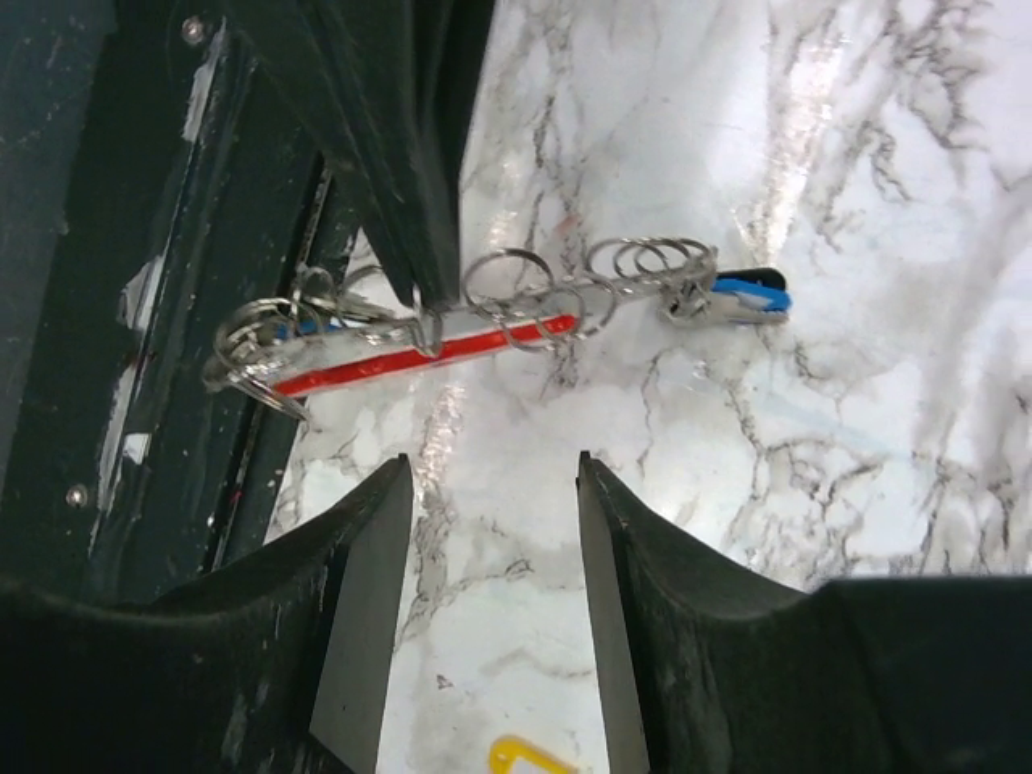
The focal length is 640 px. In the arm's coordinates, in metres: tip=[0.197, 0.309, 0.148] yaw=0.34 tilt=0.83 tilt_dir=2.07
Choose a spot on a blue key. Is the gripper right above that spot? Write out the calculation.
Blue key: pixel (744, 295)
Going straight down, the gripper lands at: (556, 417)
Gap right in the image ~ 0.077 m
Gap up in the image ~ 0.050 m
Image right, in the arm's axes = (cos(yaw), sin(yaw)) = (cos(0.34), sin(0.34)) = (0.943, 0.333)
Image up, in the arm's axes = (-sin(yaw), cos(yaw)) = (-0.333, 0.943)
Move = gap right * image right + gap up * image up = 0.077 * (0.943, 0.333) + 0.050 * (-0.333, 0.943) = (0.056, 0.073) m
New position = tip + move = (0.197, 0.309) + (0.056, 0.073) = (0.253, 0.382) m
Distance to move = sqrt(0.056**2 + 0.073**2) = 0.092 m
Lined up (within 0.02 m)? 0.092 >= 0.02, so no
